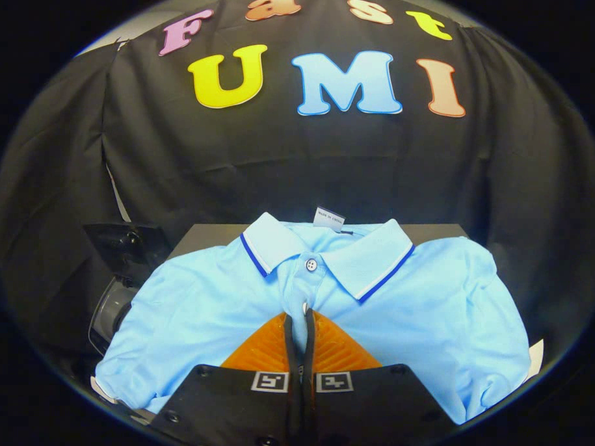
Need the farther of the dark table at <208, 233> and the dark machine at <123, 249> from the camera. The dark machine.
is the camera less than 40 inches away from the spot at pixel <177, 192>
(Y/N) Y.
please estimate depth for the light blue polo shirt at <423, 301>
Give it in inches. 5.4 inches.
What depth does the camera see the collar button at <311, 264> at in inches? 6.8 inches.
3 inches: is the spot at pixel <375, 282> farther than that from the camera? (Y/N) Y.
